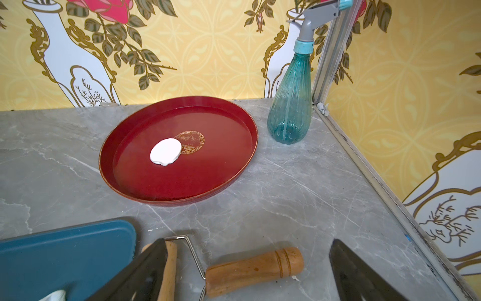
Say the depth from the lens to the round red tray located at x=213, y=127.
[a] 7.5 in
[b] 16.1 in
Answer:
b
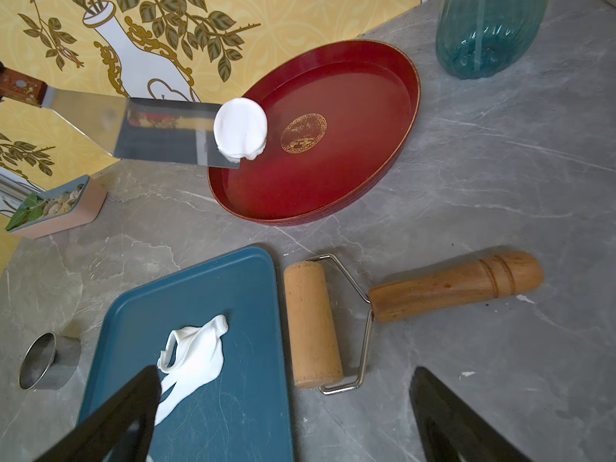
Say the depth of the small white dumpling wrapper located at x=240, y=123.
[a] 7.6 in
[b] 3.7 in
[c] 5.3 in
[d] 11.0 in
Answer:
d
